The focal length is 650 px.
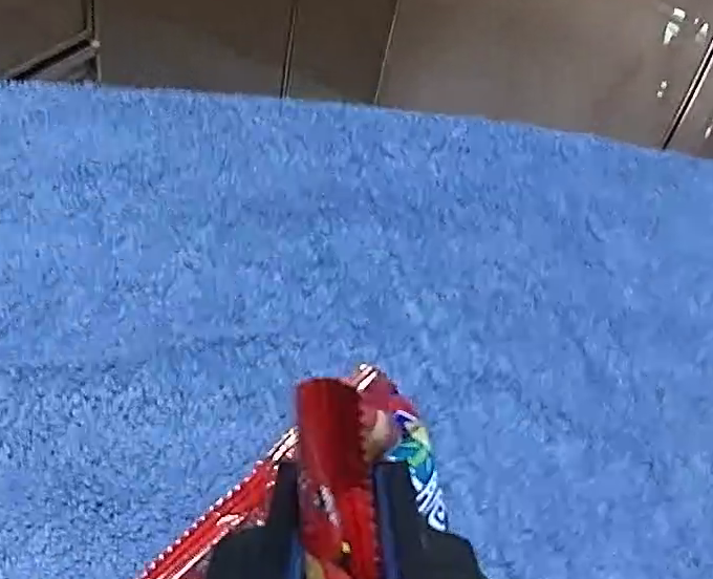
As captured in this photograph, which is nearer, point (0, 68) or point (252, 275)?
point (252, 275)

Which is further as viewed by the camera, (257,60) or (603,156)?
(257,60)

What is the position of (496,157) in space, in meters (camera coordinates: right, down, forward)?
(0.063, -0.060, 0.284)

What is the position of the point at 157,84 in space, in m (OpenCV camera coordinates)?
(-0.166, -0.173, 0.504)

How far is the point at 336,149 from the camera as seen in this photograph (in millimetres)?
266

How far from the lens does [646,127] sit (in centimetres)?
85.1

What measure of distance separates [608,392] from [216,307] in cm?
13.3

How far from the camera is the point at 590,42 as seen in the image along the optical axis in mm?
815

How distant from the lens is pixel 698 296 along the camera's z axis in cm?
24.9

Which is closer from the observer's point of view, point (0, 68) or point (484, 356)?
point (484, 356)

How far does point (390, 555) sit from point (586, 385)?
5.39 inches

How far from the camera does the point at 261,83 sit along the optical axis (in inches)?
26.44

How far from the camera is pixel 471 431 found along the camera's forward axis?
185 mm

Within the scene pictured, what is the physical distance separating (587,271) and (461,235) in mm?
53

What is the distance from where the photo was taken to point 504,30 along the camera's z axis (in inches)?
34.00

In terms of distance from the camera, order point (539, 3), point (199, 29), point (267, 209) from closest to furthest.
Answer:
point (267, 209), point (199, 29), point (539, 3)

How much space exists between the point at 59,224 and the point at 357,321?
11.0cm

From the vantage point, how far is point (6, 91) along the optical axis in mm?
258

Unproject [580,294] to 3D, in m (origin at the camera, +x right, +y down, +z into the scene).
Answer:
(0.085, 0.001, 0.234)

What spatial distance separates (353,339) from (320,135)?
0.108 m

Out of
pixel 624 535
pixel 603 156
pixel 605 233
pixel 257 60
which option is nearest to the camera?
pixel 624 535

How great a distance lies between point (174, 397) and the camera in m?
0.175

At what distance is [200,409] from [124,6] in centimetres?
36.4
